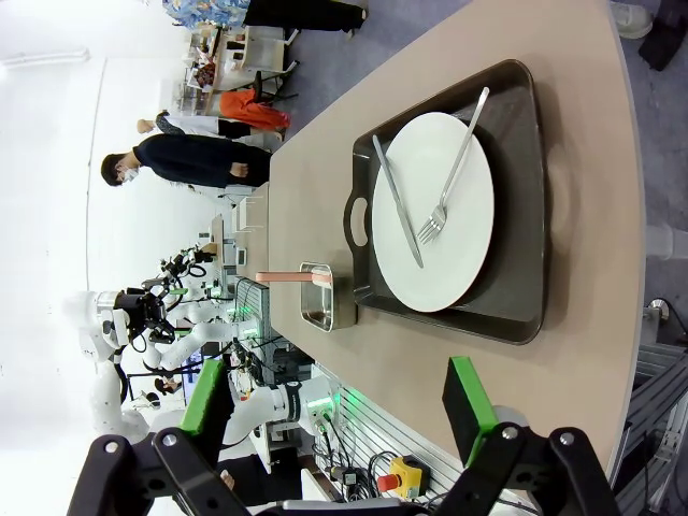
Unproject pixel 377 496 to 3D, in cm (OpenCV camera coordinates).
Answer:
(8.9, 63.1, 93.5)

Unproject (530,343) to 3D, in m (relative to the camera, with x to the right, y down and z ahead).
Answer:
(0.194, 0.082, 0.370)

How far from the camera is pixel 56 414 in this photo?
11.453 ft

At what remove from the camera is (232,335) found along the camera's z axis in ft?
7.34

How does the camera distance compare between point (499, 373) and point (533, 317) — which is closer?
point (533, 317)

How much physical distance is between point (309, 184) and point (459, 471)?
0.74 meters

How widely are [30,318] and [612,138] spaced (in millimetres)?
5024

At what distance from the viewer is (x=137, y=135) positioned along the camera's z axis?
4.00 metres

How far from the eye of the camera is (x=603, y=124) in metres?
0.28

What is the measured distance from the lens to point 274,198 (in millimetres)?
1262

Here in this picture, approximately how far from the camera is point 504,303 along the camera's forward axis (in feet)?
1.32

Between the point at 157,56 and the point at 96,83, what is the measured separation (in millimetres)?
854

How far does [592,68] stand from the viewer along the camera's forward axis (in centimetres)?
27.9

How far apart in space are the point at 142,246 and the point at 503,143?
4.50 meters

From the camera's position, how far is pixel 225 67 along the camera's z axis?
145.77 inches

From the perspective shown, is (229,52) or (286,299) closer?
(286,299)

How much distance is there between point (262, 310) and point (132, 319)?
1.50 m

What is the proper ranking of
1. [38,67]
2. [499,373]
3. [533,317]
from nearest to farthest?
[533,317]
[499,373]
[38,67]

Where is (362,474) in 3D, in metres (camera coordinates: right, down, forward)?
(0.052, 0.615, 1.032)

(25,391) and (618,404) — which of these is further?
(25,391)

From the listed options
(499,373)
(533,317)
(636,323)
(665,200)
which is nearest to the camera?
(636,323)

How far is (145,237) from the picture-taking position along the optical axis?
4.12 meters

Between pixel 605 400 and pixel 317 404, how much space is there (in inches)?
38.63
